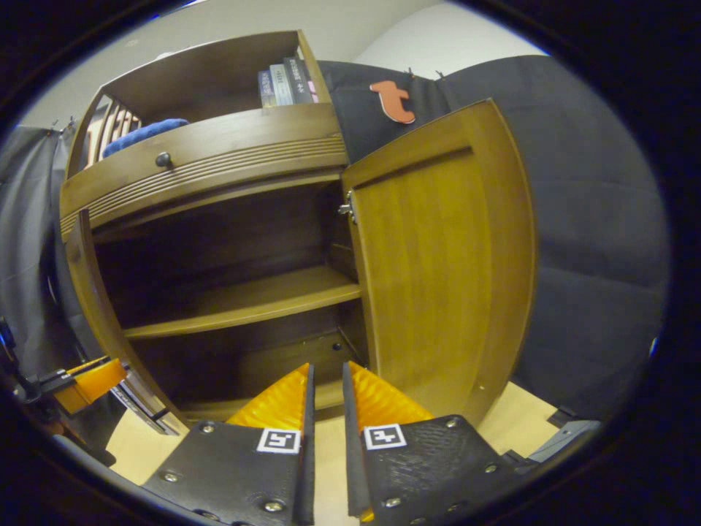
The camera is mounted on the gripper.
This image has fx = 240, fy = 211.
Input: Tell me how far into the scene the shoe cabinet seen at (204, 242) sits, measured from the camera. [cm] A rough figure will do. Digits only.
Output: 55
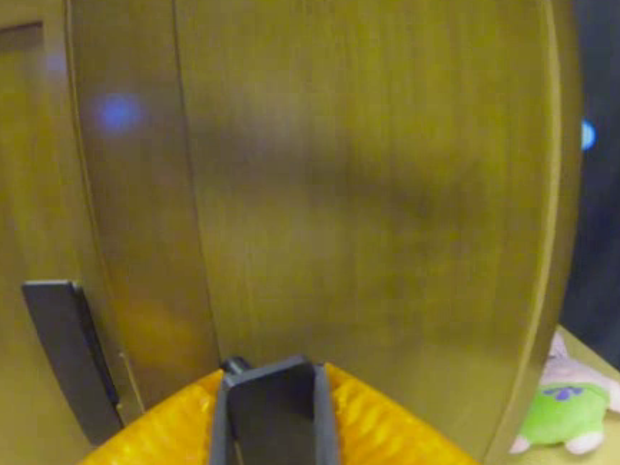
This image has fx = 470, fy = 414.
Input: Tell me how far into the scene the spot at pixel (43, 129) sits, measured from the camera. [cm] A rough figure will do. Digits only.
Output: 21
